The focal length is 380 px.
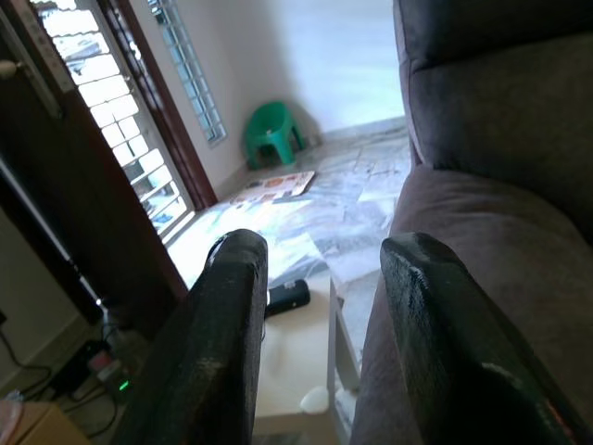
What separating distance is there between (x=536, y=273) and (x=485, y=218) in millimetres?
129

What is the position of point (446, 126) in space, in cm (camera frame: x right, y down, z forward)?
(25.4, -16.0, 64.5)

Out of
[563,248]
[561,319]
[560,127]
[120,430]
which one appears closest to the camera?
[120,430]

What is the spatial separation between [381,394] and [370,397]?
0.01m

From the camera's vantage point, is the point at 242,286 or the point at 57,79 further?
the point at 57,79

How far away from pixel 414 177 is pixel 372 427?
516 millimetres

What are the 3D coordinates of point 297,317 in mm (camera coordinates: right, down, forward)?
(-3, 212, 805)

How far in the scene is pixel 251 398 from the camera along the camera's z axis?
0.240 feet

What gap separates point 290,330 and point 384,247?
71.0 cm

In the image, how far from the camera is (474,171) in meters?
0.64

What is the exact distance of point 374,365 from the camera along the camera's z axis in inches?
13.74

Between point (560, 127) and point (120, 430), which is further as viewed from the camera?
point (560, 127)

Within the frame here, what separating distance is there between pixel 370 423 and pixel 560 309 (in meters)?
0.22

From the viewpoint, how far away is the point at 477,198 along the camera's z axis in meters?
0.57

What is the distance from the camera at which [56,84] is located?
2.460ft

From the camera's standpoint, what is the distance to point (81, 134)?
78.3cm

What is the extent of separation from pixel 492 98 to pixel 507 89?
0.080 feet

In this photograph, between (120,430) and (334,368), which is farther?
(334,368)

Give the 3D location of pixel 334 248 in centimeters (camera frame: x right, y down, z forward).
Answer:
(15.5, 13.1, 163.3)

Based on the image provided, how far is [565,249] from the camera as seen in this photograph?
0.48m

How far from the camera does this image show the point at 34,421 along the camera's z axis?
0.67 meters

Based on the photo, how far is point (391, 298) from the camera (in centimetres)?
9.6

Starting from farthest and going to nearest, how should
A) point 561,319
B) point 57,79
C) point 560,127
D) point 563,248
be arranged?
point 57,79 > point 560,127 > point 563,248 > point 561,319
